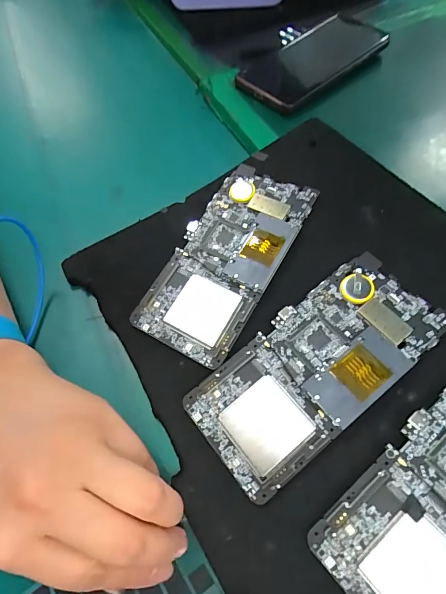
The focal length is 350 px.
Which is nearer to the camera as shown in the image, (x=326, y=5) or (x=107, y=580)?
(x=107, y=580)

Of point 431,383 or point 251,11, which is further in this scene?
point 251,11

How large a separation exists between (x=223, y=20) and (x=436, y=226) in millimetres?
338

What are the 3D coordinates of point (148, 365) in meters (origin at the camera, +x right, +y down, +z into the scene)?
(-0.050, 0.045, 0.234)

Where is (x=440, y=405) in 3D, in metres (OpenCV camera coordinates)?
(0.117, 0.058, 0.191)

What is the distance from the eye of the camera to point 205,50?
38.0 centimetres

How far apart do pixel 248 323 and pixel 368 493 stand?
4.47 inches

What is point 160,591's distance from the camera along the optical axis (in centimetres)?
17.8

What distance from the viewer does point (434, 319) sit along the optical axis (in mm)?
212

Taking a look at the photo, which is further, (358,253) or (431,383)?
(358,253)

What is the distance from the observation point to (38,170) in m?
0.94

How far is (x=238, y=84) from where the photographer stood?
1.122ft

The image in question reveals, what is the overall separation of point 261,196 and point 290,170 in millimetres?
32

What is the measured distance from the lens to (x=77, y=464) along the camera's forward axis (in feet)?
0.49

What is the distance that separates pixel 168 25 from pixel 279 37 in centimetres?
12.9

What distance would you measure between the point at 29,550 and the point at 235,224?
0.22 metres

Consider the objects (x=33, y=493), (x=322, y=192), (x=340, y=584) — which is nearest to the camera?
(x=33, y=493)

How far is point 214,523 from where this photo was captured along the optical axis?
187mm

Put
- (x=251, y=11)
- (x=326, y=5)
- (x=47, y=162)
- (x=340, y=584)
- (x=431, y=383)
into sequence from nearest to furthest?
(x=340, y=584) → (x=431, y=383) → (x=251, y=11) → (x=326, y=5) → (x=47, y=162)

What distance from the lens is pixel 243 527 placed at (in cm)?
18.5

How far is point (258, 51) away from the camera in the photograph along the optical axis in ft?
1.22

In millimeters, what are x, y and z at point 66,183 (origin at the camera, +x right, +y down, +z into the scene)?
(-427, -309, 961)

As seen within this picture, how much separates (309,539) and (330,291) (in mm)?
139
